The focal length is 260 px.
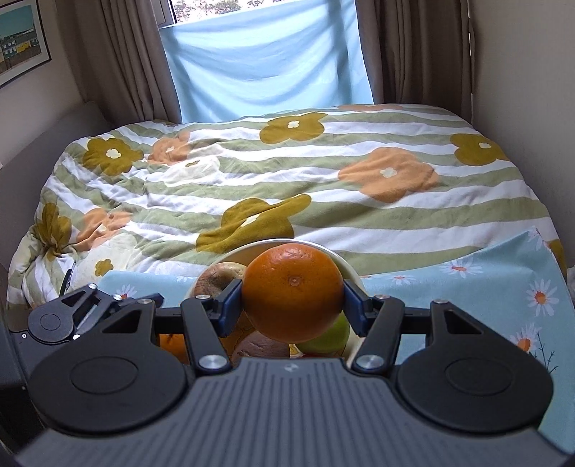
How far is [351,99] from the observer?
1.376 m

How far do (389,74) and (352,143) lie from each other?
61.4 centimetres

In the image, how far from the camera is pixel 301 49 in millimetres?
1210

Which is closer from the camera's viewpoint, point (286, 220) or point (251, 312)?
point (251, 312)

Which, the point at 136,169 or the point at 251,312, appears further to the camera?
the point at 136,169

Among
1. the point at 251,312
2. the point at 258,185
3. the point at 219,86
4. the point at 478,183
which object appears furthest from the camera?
the point at 219,86

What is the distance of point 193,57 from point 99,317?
155.3cm

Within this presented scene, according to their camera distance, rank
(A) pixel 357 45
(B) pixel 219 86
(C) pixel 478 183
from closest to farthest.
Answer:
(C) pixel 478 183 < (A) pixel 357 45 < (B) pixel 219 86

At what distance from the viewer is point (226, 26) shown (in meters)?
1.142

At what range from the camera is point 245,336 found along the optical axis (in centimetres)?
23.0

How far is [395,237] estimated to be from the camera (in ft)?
1.835

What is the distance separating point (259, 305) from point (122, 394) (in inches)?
3.21

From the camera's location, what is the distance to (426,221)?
0.572 m

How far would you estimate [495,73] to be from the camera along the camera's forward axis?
746 millimetres

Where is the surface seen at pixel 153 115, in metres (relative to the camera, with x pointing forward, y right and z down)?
(1.385, -0.826, -0.634)

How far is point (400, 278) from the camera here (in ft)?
0.957

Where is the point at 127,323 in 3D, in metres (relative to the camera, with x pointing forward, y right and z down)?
(0.074, -0.056, 0.035)

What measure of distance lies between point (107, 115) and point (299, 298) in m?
1.807

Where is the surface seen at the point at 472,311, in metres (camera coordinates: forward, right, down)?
(0.233, 0.200, 0.101)

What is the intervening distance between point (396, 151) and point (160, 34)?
4.482 ft

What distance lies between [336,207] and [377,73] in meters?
0.929

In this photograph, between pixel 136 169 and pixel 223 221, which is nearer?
pixel 223 221

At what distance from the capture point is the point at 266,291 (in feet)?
0.384
